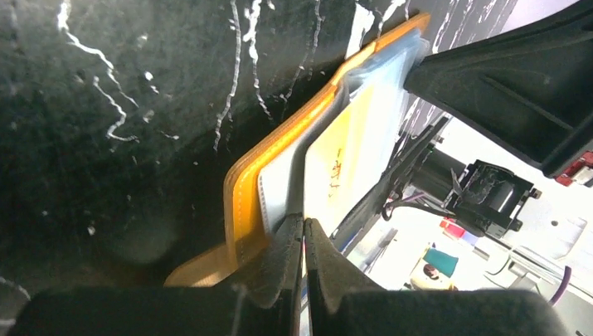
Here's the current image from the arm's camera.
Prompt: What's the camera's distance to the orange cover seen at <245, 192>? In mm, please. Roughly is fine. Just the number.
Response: 104

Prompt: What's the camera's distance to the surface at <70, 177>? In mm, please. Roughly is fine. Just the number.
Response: 70

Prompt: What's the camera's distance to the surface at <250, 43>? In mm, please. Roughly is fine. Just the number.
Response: 92

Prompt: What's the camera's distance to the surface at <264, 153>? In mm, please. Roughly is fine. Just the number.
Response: 107

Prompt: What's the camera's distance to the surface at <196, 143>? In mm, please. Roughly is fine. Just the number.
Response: 96

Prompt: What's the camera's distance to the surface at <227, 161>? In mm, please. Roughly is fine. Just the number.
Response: 113

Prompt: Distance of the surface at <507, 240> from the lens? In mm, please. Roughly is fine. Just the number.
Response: 423

